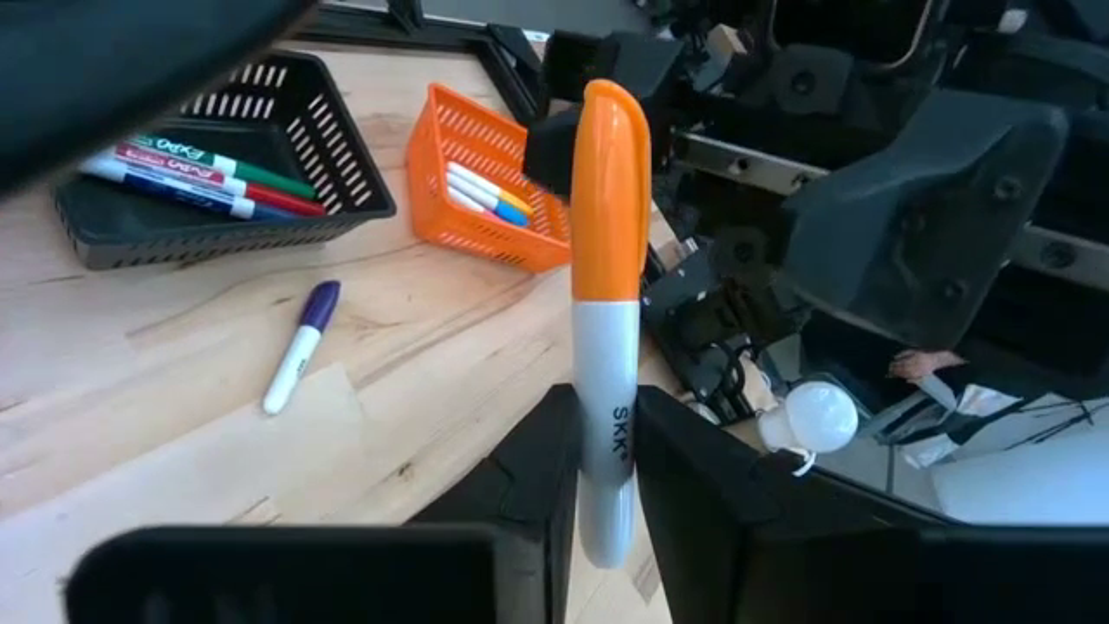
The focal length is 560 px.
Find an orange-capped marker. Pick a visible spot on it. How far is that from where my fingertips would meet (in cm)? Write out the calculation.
Where the fingertips would meet: at (610, 415), depth ≈ 11.0 cm
Orange-capped marker: at (609, 330), depth ≈ 9.9 cm
Ahead = object depth - fingertip depth = 9.9 - 11.0 = -1.1 cm
Right of the fingertips ≈ -0.1 cm
Down from the fingertips ≈ -1.7 cm
Straight-line distance = √(ahead² + right² + down²) = √((-1.1)² + (-0.1)² + (-1.7)²) = 2.0 cm
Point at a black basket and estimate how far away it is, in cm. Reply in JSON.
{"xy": [356, 174], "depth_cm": 33.7}
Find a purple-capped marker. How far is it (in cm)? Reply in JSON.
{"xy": [298, 344], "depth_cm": 30.1}
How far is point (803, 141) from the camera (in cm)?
16.7
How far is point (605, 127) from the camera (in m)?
0.097
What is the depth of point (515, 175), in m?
0.500
